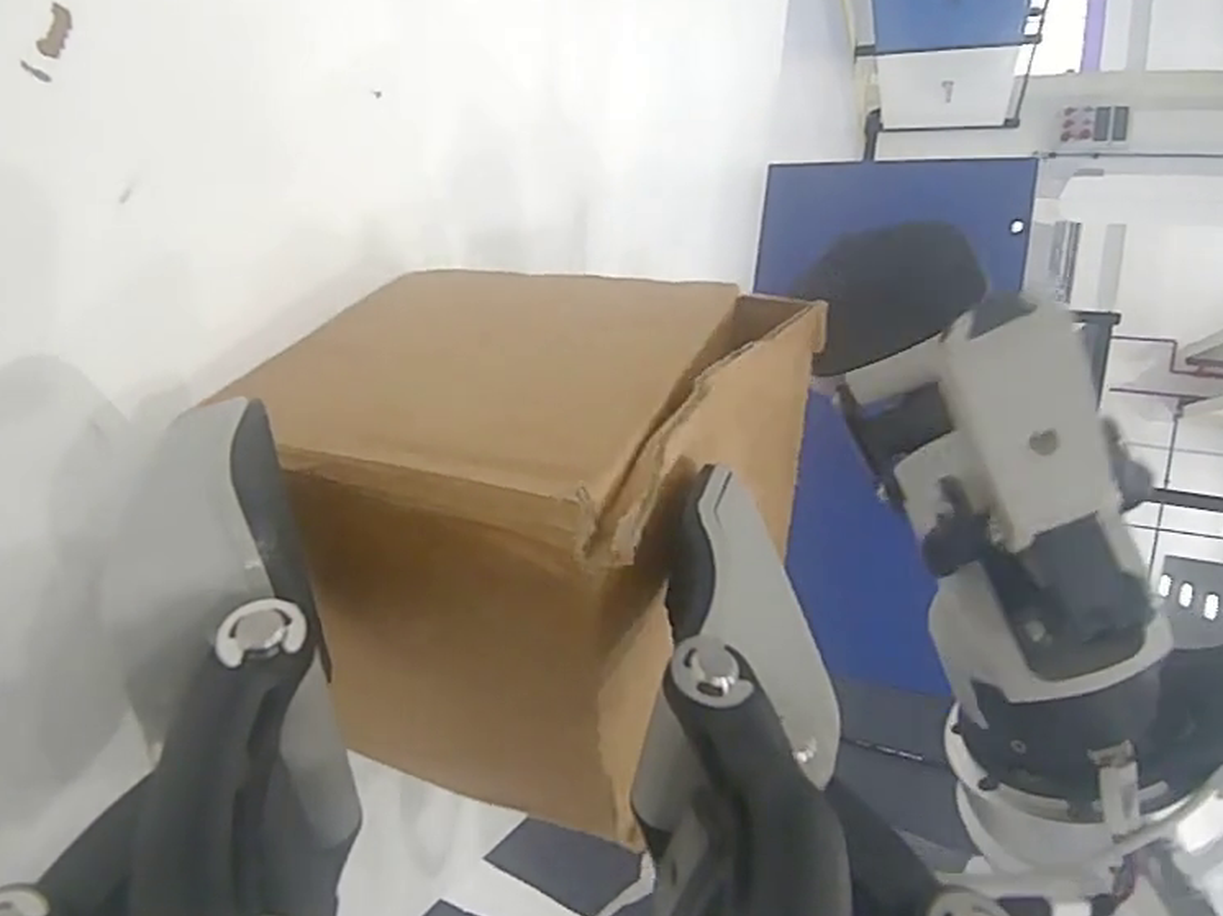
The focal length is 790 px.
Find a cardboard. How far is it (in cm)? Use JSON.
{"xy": [491, 448], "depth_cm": 11.8}
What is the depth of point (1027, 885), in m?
0.203
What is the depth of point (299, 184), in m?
0.158
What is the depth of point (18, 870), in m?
0.122
